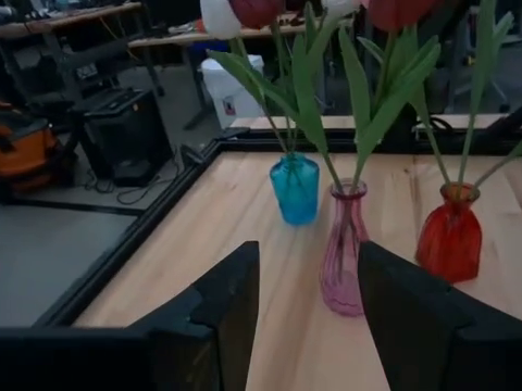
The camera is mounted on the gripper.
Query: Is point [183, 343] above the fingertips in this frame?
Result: No.
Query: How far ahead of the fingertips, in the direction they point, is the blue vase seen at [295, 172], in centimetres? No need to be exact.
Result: About 37cm, forward only.
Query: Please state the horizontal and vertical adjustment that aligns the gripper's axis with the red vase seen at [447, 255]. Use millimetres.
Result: Go 164mm to the right and 128mm down.
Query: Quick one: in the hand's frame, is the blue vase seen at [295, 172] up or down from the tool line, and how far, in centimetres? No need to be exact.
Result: It's 8cm down.
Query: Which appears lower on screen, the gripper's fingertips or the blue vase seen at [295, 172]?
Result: In the camera image, the gripper's fingertips appear lower than the blue vase seen at [295, 172].
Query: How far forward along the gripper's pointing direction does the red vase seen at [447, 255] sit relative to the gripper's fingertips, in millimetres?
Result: The red vase seen at [447, 255] is 232mm ahead.
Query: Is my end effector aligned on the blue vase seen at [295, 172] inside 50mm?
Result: No.
